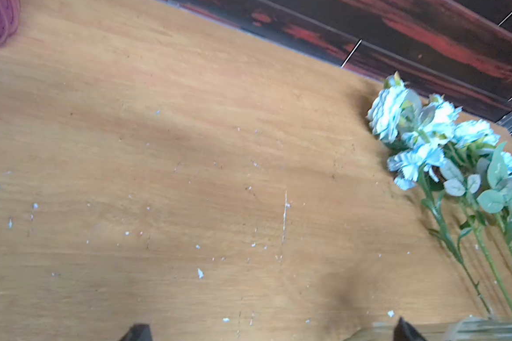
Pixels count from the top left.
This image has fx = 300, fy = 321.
(1) Is the blue flower at pixel x=414, y=161 closer to the image's left edge than to its right edge?
Solution: no
(2) Imagine arms parked at each side of the frame. Which arm, left or right, would need to stretch less to reach the blue flower at pixel x=414, y=161?
Solution: right
